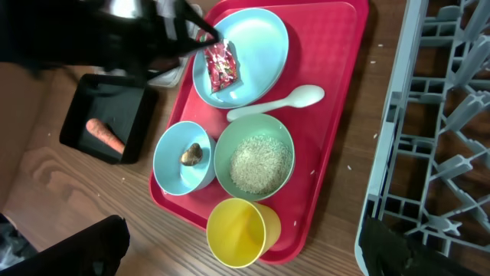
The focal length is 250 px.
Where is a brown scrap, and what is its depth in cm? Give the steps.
Pixel: (191, 156)
Edge pixels: (184, 164), (200, 148)
Apparent span = √((200 − 184)² + (164 − 148)²) = 23 px
True span ≈ 3.8 cm
Distance = focal length × true span ÷ apparent span = 250 × 3.8 ÷ 23 = 41.3 cm
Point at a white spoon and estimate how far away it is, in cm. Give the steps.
Pixel: (279, 103)
Edge pixels: (226, 115), (324, 91)
Apparent span = √((324 − 226)² + (115 − 91)²) = 101 px
True span ≈ 15.8 cm
Distance = focal length × true span ÷ apparent span = 250 × 15.8 ÷ 101 = 39.1 cm
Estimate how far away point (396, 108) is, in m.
0.221
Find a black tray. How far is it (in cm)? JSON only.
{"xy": [84, 107], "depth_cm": 63.8}
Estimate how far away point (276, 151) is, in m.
0.360
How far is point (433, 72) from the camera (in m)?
0.296
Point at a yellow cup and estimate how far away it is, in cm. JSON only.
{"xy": [244, 231], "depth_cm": 34.2}
